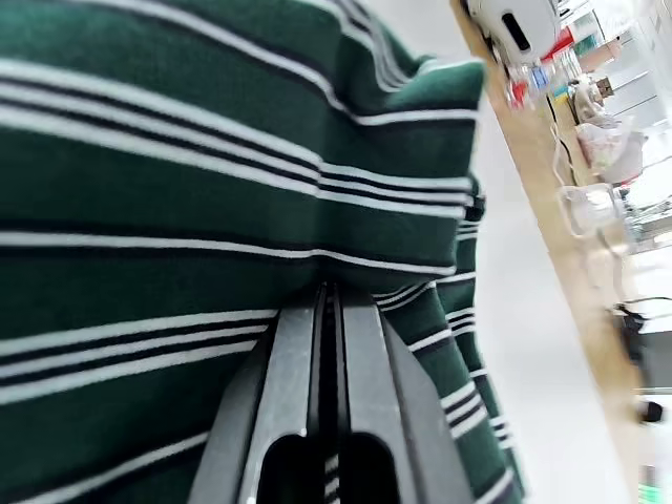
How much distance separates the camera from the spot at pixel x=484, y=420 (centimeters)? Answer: I'd estimate 10.3 cm.
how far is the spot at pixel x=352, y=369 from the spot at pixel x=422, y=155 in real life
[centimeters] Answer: Best guess: 6.6 cm.
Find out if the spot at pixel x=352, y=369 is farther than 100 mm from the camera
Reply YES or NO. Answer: NO
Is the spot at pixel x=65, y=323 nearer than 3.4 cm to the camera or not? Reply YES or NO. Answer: NO
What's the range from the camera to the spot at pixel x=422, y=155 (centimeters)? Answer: The spot at pixel x=422, y=155 sits about 9.4 cm away.
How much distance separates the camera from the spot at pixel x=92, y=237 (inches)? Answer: 2.5 in or so.
